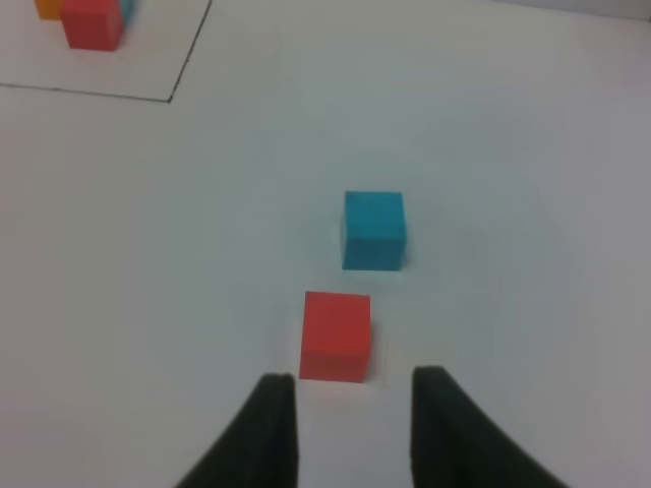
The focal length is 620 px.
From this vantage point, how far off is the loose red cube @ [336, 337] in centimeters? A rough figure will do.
36 cm
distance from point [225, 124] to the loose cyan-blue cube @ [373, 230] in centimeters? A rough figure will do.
18 cm
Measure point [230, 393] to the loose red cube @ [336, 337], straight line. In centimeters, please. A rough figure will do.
7 cm
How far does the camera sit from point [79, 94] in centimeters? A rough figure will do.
53 cm
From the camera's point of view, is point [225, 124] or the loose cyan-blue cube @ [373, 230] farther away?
point [225, 124]
